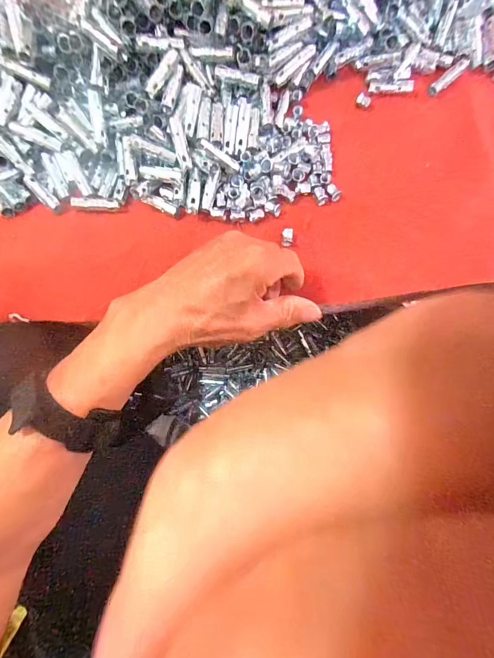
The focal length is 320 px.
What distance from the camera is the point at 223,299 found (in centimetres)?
21.5

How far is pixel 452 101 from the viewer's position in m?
0.303

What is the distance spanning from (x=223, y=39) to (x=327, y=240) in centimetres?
19.1

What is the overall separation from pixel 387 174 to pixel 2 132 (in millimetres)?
336

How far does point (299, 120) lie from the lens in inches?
11.53

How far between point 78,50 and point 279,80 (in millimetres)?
167

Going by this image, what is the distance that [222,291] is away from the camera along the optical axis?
213mm

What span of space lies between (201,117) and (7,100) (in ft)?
0.525

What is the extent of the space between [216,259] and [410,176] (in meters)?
0.209

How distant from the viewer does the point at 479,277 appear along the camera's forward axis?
269 millimetres

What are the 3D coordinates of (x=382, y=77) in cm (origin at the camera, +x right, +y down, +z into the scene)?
(12.5, -23.2, 29.5)

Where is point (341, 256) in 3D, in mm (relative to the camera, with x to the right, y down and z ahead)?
(84, -65, 284)

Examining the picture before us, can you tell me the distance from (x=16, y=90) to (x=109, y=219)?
0.407 feet

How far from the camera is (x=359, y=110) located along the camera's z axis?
30.5cm

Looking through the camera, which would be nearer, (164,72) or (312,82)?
(164,72)

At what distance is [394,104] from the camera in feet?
0.994

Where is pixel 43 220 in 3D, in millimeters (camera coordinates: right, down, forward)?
(-178, -95, 279)

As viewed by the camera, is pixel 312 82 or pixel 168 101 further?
pixel 312 82

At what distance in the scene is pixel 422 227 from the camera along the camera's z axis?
287 millimetres

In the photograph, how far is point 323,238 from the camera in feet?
0.932
